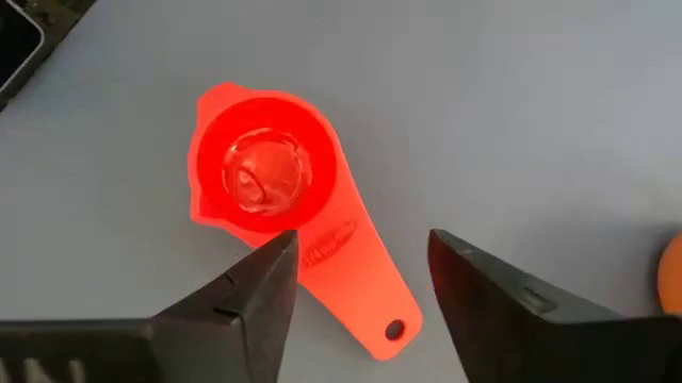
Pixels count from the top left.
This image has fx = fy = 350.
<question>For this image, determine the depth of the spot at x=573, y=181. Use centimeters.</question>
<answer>20.0 centimeters</answer>
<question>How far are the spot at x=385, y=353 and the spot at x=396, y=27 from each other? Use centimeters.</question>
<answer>18.3 centimeters</answer>
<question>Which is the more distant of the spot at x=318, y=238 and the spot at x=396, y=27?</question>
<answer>the spot at x=396, y=27</answer>
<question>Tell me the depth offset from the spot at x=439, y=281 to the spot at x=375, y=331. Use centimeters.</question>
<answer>5.9 centimeters</answer>
